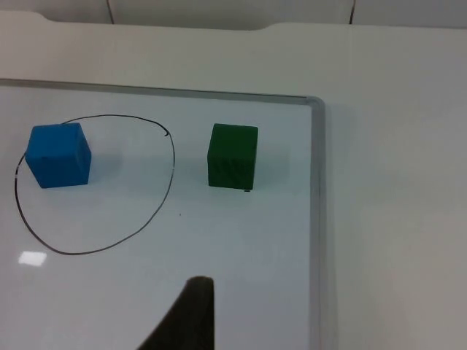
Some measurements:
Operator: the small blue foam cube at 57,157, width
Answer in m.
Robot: Around 0.072 m.
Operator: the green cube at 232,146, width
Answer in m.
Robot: Around 0.048 m.
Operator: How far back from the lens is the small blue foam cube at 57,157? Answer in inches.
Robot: Around 17.9 in.
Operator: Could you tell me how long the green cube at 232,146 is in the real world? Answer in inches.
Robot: Around 2.7 in.
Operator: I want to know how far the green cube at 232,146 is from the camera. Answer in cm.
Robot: Around 45.7 cm.
